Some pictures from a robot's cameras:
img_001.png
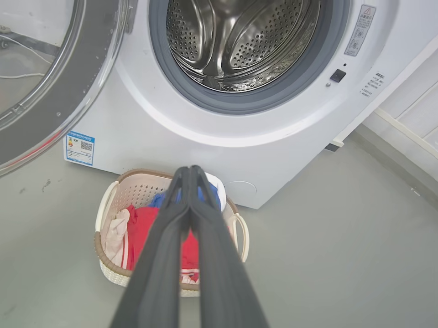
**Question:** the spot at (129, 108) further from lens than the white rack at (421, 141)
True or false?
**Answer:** False

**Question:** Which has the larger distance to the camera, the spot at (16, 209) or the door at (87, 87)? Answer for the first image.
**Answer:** The spot at (16, 209)

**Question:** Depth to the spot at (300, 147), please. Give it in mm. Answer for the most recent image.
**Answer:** About 565 mm

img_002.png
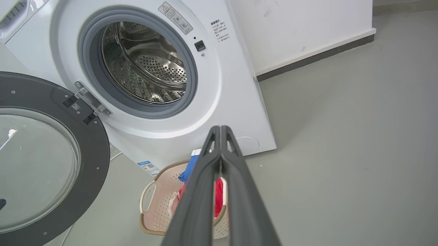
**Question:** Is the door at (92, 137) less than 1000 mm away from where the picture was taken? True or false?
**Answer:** True

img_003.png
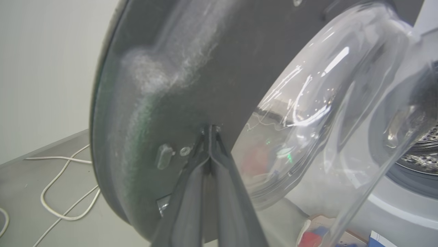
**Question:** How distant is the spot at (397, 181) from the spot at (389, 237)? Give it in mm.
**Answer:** About 187 mm

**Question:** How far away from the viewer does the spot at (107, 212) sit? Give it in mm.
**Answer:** About 551 mm

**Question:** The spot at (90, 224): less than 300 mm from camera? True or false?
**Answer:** False

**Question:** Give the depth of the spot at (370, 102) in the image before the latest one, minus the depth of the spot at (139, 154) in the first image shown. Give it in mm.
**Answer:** 94 mm

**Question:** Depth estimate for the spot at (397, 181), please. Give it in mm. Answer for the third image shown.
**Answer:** About 403 mm

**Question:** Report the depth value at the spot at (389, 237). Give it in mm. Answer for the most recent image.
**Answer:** About 442 mm

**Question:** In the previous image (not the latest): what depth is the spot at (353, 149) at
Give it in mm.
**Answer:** About 562 mm

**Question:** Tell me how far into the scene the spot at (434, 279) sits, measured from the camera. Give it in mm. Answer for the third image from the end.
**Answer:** About 968 mm

